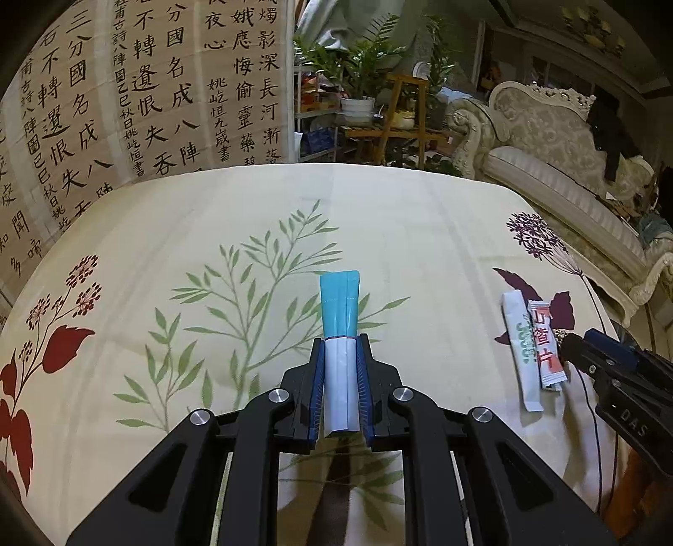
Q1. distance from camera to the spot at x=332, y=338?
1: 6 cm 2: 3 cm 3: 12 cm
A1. 3

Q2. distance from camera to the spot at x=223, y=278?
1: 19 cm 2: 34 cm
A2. 1

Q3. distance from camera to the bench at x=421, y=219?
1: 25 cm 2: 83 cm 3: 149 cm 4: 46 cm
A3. 1

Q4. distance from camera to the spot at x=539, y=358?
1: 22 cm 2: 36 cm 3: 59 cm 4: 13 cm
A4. 4

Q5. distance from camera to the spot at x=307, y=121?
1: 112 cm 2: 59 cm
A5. 1

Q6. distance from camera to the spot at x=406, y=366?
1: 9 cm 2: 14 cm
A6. 2

